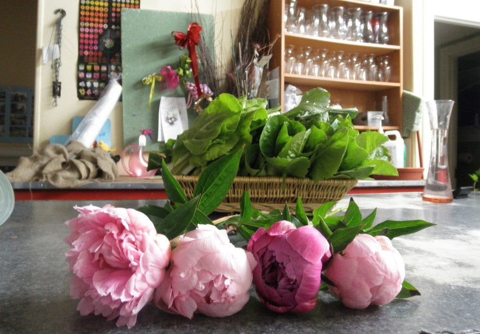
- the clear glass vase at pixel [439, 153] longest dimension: 0.26 m
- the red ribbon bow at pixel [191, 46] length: 0.32 m
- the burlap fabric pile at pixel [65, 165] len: 0.41 m
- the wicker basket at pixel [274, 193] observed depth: 1.09 m
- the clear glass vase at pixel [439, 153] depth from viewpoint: 1.35 m
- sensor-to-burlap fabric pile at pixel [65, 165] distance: 1.98 m
